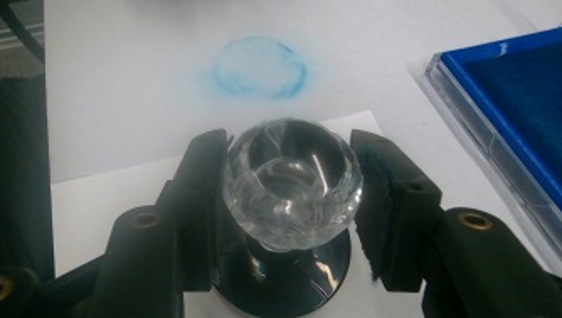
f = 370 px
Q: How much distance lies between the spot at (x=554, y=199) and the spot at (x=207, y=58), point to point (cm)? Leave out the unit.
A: 16.8
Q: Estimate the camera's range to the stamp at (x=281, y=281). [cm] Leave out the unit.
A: 11.3
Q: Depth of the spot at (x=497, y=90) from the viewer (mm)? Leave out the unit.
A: 179
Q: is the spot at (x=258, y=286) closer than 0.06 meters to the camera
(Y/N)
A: N
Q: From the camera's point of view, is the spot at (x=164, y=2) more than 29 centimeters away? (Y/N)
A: N
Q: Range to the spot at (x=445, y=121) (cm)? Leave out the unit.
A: 18.4
